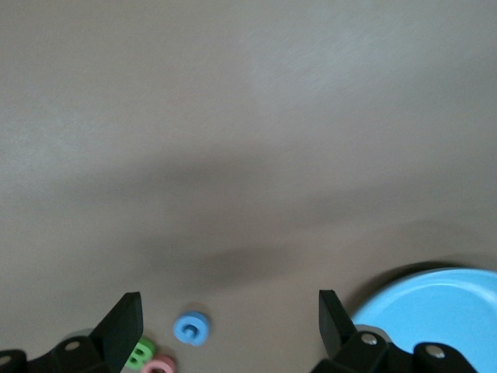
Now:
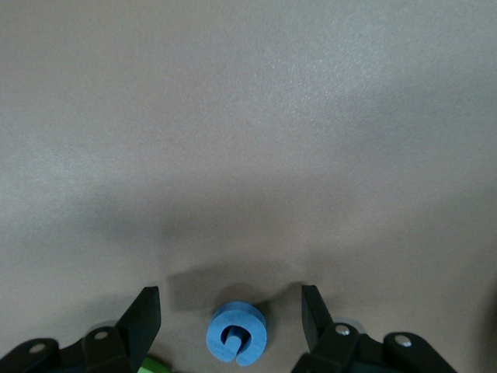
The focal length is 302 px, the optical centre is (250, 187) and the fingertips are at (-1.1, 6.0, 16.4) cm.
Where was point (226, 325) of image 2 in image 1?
[186, 324]
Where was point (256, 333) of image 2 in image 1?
[202, 330]
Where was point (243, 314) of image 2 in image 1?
[196, 320]
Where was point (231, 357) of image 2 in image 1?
[187, 341]
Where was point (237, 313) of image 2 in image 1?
[193, 319]
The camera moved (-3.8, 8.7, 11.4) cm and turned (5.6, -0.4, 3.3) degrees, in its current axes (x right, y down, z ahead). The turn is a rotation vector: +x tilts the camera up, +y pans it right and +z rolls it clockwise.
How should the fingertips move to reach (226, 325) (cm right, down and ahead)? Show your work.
Same point in image 1: (186, 324)
Lens distortion: small
With the camera's turn undone = (186, 324) rotated by (-5.6, 0.4, -3.3) degrees = (194, 365)
Parallax in y = 365 - 325 = 40 px
Pixels from centre = 365 - 187 = 178 px
Depth = (focal length * move down - pixels from centre * move ahead) / parallax = (302 * 8.7 - 178 * 11.4) / 40 = (2627.4 - 2029.2) / 40 = 598.2 / 40 = 15.0 cm
Right of the camera = (x - centre x) * depth / focal length = (226 - 250) * 15.0 / 302 = -1.2 cm
Down from the camera = (y - centre y) * depth / focal length = (325 - 187) * 15.0 / 302 = 6.9 cm
From the fingertips = (right, down, depth) - fingertips = (-1.2, 6.9, 15.0) - (-1.1, 6.0, 16.4) = (-0.1, 0.9, -1.4) cm
Would closing now pinch that exact spot? yes
